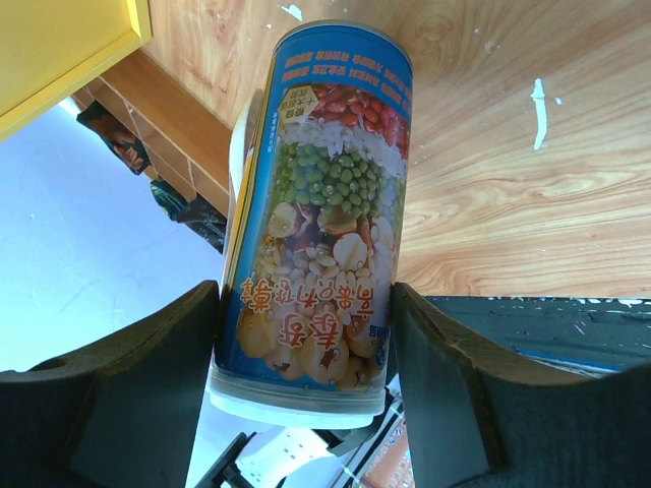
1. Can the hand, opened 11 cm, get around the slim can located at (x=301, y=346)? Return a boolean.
True
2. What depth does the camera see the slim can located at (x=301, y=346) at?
About 11.9 cm.
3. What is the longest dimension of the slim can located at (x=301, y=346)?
About 13.9 cm.
